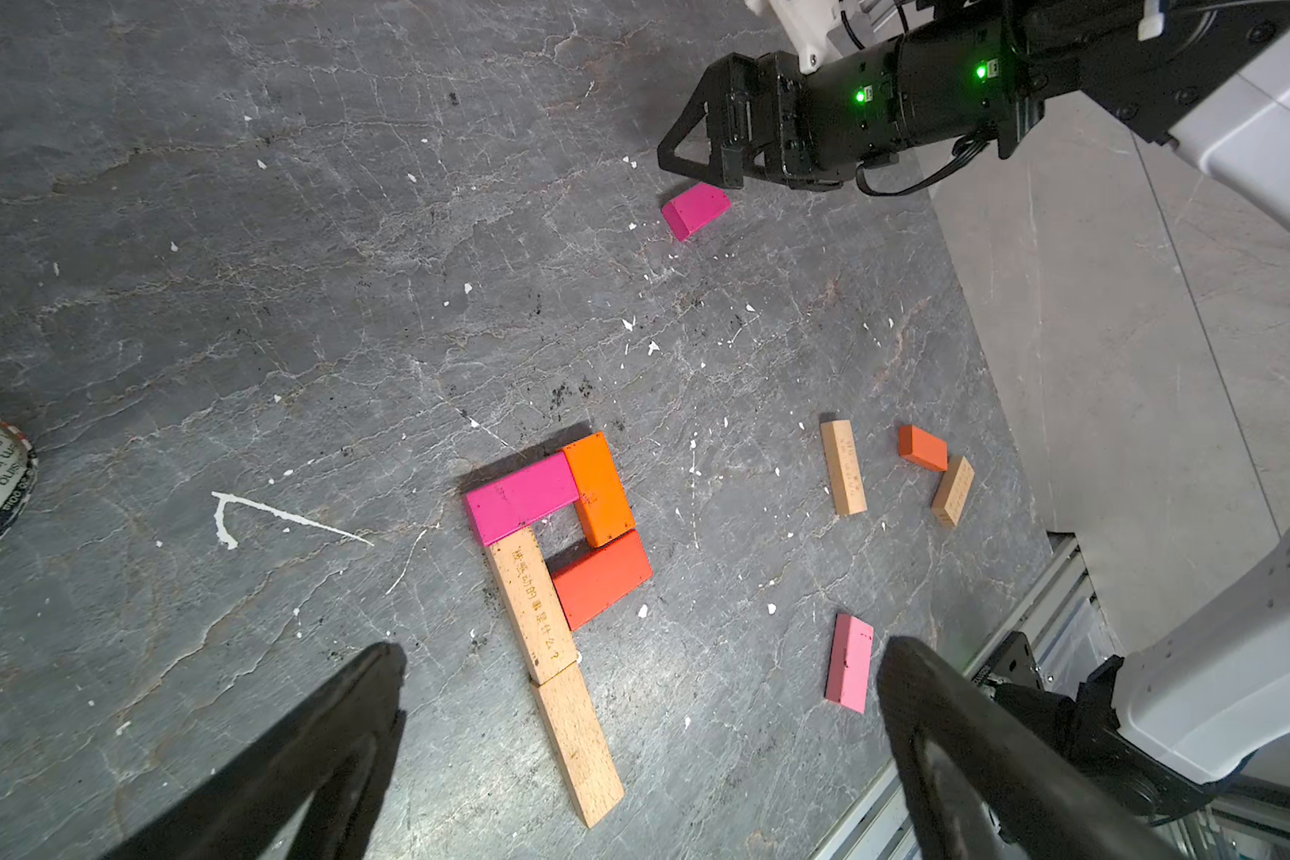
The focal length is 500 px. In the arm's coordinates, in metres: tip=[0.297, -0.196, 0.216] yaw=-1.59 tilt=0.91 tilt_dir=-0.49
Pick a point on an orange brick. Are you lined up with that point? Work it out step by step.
Orange brick: pixel (604, 512)
Where the gripper would land if it went straight down: (448, 609)
Error right in the image ~ 0.081 m
Error up in the image ~ 0.049 m
Image right, in the arm's axes = (cos(yaw), sin(yaw)) = (cos(-1.59), sin(-1.59)) = (-0.019, -1.000)
Image up, in the arm's axes = (-sin(yaw), cos(yaw)) = (1.000, -0.019)
Move = error right * image right + error up * image up = 0.081 * (-0.019, -1.000) + 0.049 * (1.000, -0.019) = (0.047, -0.082) m
New position = tip + move = (0.297, -0.196) + (0.047, -0.082) = (0.344, -0.278) m
Distance to move = sqrt(0.047**2 + (-0.082)**2) = 0.095 m
Lined up (within 0.02 m)? 0.095 >= 0.02, so no
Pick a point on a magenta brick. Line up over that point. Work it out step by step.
Magenta brick: pixel (535, 491)
Where the gripper would land if it went straight down: (448, 609)
Error right in the image ~ 0.037 m
Error up in the image ~ 0.058 m
Image right, in the arm's axes = (cos(yaw), sin(yaw)) = (cos(-1.59), sin(-1.59)) = (-0.019, -1.000)
Image up, in the arm's axes = (-sin(yaw), cos(yaw)) = (1.000, -0.019)
Move = error right * image right + error up * image up = 0.037 * (-0.019, -1.000) + 0.058 * (1.000, -0.019) = (0.057, -0.038) m
New position = tip + move = (0.297, -0.196) + (0.057, -0.038) = (0.354, -0.234) m
Distance to move = sqrt(0.057**2 + (-0.038)**2) = 0.069 m
Lined up to begin with (within 0.02 m)? 0.069 >= 0.02, so no
